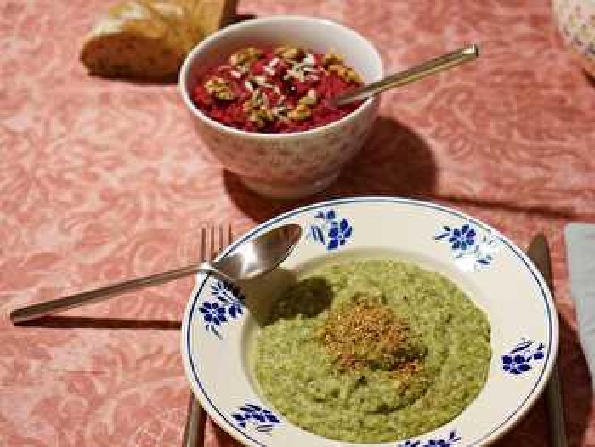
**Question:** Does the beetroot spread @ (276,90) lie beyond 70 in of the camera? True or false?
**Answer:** false

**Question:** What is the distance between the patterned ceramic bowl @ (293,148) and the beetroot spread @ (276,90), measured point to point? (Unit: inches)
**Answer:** 2.2

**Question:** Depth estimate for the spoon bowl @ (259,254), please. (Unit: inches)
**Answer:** 34.5

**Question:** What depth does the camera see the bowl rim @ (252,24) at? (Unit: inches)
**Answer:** 39.0

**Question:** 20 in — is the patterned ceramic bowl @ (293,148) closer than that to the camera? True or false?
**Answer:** false

